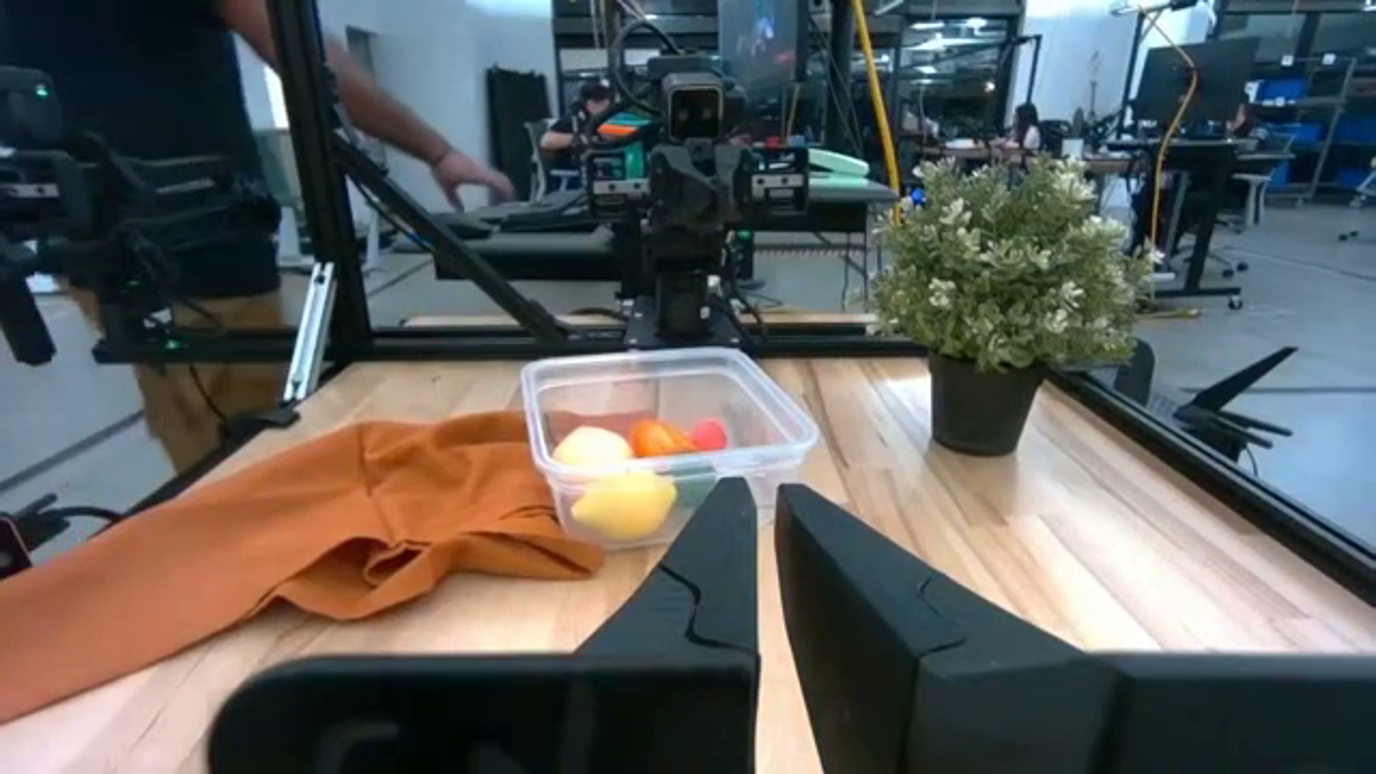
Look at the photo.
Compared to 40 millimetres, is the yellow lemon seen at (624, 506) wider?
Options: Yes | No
Yes
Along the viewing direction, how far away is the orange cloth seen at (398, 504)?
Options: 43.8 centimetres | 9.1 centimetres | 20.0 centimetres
43.8 centimetres
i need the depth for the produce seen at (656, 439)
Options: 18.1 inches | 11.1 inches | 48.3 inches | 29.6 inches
18.1 inches
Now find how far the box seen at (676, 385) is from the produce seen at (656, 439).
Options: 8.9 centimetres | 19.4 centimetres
8.9 centimetres
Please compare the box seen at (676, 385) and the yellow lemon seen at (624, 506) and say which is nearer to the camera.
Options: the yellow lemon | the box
the yellow lemon
